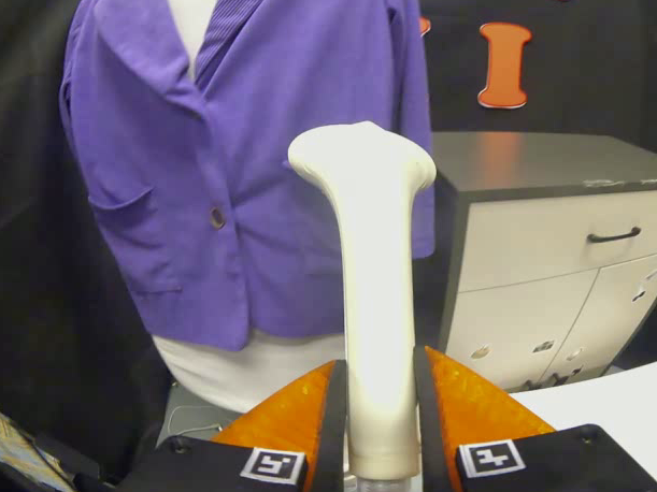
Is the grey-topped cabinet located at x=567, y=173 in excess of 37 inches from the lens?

nope

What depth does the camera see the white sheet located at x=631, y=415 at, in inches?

17.8 inches

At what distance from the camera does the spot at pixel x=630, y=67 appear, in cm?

74.4 centimeters

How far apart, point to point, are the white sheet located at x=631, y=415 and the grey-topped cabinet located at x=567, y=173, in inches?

24.9 inches

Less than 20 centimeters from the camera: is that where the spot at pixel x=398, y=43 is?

nope

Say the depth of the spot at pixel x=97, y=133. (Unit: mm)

348 millimeters

